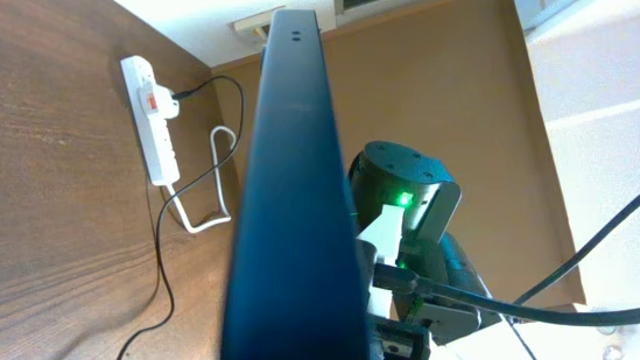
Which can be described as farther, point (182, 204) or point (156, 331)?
point (182, 204)

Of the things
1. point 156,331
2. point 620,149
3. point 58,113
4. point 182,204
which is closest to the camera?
point 58,113

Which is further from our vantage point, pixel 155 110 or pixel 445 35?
pixel 445 35

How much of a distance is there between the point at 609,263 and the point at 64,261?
296.2 centimetres

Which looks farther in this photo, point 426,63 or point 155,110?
point 426,63

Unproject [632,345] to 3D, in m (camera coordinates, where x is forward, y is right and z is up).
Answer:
(2.607, 2.099, -1.116)

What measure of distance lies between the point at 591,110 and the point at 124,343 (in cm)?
247.8

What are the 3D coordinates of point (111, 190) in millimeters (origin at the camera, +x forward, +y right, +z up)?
(480, -274, -14)

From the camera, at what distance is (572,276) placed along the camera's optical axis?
976 millimetres

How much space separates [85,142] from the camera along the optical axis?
455 mm

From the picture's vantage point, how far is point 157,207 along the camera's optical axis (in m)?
0.585

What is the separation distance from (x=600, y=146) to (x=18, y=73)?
2551 millimetres

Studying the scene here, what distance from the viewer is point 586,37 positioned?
6.962 ft

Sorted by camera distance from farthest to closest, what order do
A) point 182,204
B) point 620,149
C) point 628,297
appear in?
point 628,297 > point 620,149 > point 182,204

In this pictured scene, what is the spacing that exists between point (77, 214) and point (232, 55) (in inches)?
27.27

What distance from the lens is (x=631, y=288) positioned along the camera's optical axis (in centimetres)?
244.1

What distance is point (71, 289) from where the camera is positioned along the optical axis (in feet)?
1.229

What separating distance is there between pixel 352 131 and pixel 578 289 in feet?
2.297

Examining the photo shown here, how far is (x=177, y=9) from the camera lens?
0.697 m

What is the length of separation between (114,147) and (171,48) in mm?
377

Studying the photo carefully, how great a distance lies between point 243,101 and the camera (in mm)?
1057

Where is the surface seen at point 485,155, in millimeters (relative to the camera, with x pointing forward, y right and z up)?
(977, 416, 61)

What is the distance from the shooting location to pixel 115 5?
61.3 centimetres
